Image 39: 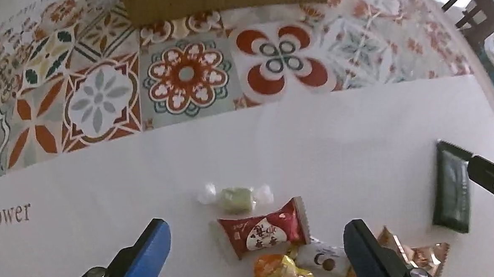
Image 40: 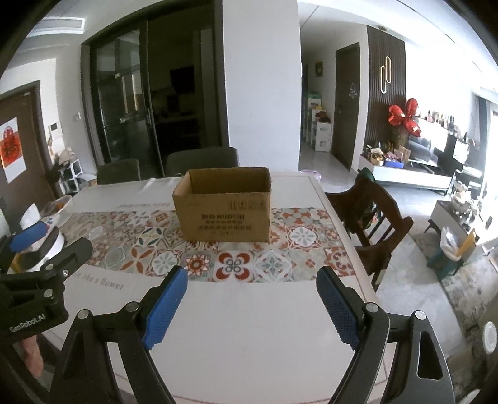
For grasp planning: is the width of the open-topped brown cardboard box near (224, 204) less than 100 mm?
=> No.
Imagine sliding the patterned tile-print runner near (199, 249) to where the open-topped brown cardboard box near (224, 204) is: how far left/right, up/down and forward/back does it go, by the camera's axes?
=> Right by 76 mm / up by 111 mm / back by 56 mm.
